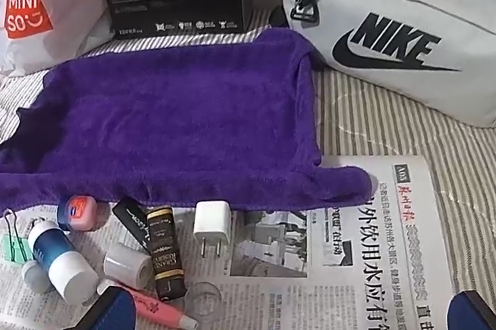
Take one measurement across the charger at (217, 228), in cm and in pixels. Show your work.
True size ≈ 3.0 cm
Edges: (194, 228), (231, 228)
Size in pixels = 231 - 194 = 37 px
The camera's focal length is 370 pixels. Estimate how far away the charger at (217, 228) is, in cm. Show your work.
Distance = focal length * true size / size in pixels = 370 * 3.0 / 37 = 30.0 cm
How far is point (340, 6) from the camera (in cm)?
36.7
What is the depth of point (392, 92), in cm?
42.1
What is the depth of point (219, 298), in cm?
26.6
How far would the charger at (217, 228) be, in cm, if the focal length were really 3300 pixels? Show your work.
Distance = focal length * true size / size in pixels = 3300 * 3.0 / 37 = 267.6 cm
